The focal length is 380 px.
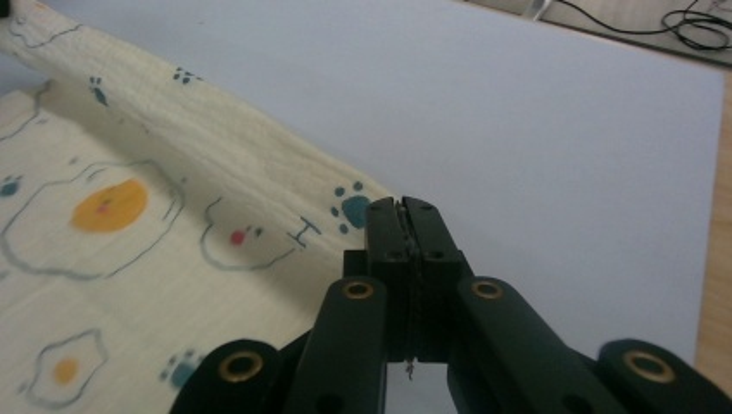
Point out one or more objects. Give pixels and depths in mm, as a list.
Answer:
- cloth (173,214): 190 mm

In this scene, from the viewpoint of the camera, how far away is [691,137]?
214mm

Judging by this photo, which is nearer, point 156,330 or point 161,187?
point 156,330

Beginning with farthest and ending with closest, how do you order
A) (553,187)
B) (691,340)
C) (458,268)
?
(553,187) > (691,340) > (458,268)

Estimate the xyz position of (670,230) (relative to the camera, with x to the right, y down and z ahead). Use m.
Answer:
(0.148, 0.012, 0.181)

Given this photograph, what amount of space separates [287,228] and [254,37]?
18.5cm

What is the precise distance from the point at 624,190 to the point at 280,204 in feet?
0.578

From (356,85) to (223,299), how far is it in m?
0.158

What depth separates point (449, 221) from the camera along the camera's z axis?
18.8 centimetres

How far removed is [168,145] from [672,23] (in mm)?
1841

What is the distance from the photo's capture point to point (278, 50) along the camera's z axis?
0.901ft

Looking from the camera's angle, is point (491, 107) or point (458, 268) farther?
point (491, 107)

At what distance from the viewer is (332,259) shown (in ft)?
0.539

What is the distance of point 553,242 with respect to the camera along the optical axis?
0.589ft

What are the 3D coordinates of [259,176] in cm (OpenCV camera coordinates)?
(-5.1, -1.4, 18.1)

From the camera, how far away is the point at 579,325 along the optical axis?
0.516ft

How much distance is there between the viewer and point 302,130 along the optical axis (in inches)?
8.94

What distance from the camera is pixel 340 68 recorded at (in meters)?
0.260
